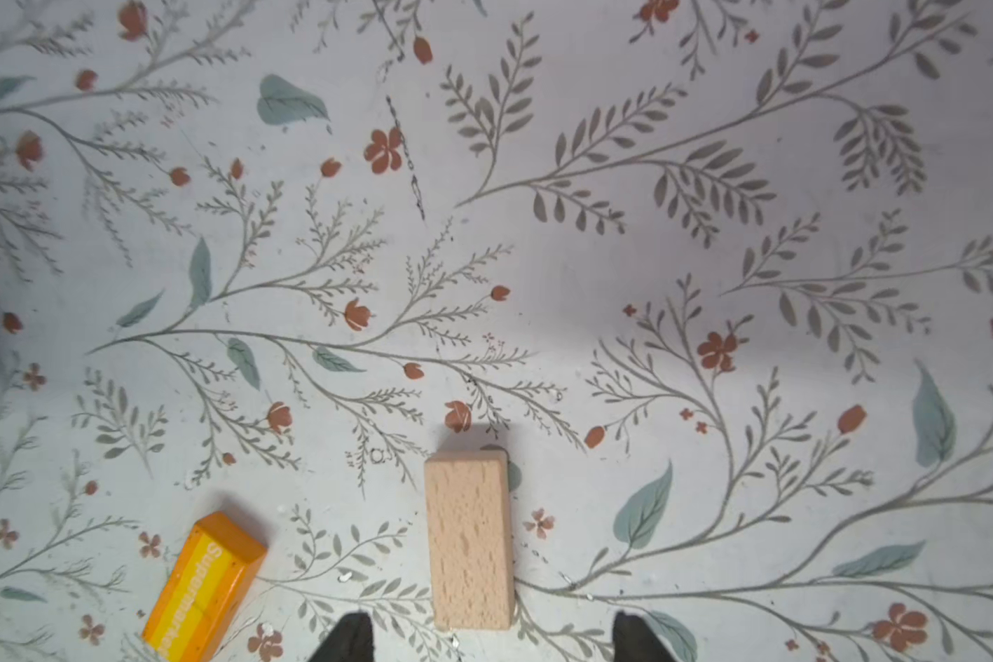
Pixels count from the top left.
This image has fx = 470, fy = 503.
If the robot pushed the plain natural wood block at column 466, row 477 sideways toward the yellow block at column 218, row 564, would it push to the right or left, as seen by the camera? Left
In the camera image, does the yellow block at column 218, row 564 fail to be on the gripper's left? No
